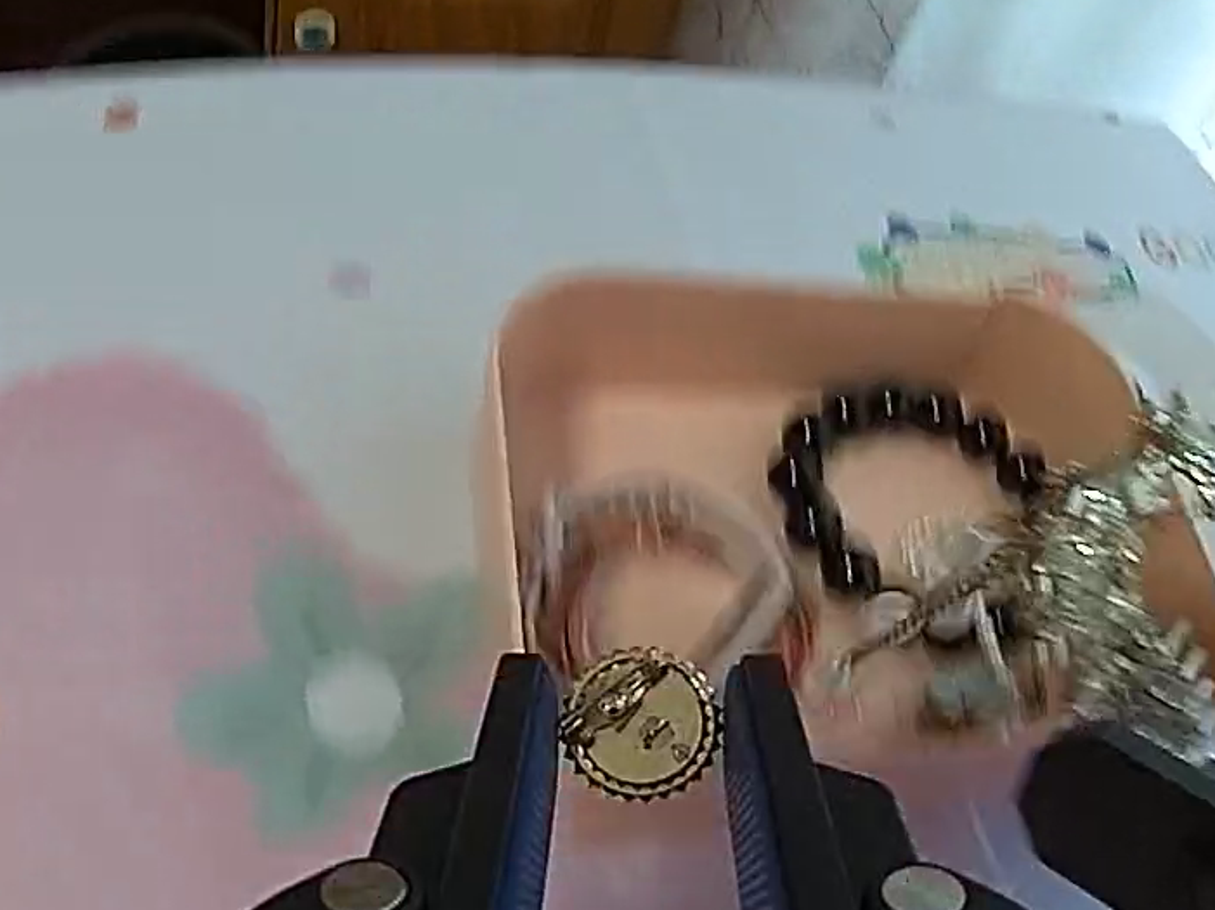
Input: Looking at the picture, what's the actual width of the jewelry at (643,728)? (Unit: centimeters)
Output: 2.0 centimeters
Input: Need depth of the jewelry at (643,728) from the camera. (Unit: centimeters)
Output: 12.9 centimeters
